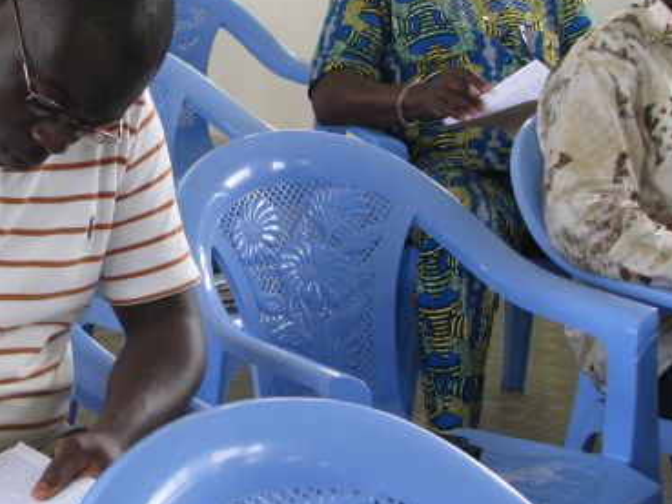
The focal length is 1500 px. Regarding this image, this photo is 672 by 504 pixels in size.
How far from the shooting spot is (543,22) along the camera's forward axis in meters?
3.38

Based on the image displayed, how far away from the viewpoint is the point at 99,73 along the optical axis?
1472mm

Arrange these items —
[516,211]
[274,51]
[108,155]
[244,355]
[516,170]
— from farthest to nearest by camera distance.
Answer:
[274,51]
[516,211]
[516,170]
[244,355]
[108,155]

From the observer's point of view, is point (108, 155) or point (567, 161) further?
point (567, 161)

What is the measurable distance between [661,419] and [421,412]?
1127 millimetres

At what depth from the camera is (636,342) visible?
218 cm

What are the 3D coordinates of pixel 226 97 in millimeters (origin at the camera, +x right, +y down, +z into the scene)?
(-240, -341, 3288)

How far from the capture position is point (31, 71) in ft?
4.83

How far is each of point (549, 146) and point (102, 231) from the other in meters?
1.03

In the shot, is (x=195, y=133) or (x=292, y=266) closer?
(x=292, y=266)

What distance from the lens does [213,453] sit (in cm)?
120

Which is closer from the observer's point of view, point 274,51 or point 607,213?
point 607,213

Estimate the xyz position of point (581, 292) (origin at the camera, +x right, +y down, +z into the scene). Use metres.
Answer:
(0.37, 0.06, 2.29)

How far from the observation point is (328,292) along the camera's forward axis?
8.00 feet

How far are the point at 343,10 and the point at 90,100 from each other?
1.84 metres

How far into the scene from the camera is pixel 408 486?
4.15 feet

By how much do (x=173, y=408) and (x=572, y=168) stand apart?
98 cm

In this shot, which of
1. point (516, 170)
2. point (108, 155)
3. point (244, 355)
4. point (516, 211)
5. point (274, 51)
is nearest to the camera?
point (108, 155)

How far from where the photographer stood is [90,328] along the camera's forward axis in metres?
3.17

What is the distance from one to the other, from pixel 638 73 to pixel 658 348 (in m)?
0.49

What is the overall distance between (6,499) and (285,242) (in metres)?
1.00

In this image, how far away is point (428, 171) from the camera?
3188mm

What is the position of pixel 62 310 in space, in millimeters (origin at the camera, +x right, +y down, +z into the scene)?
(-314, 67, 1717)
